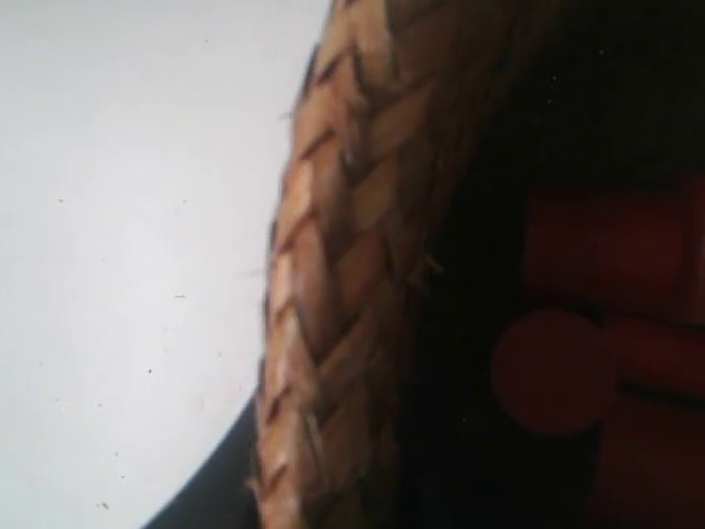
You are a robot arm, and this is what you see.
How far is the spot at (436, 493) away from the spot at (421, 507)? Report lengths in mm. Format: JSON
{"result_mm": 3}

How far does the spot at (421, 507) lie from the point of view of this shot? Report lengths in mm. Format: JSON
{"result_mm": 82}

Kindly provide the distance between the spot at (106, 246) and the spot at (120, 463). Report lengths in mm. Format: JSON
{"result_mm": 96}

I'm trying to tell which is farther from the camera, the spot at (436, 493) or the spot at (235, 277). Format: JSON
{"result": "spot at (235, 277)"}

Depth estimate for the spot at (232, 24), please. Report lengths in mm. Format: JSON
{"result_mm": 327}

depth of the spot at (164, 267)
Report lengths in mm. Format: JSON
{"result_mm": 323}

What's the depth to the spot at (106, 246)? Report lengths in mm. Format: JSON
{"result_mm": 324}

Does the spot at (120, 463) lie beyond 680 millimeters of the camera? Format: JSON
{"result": false}

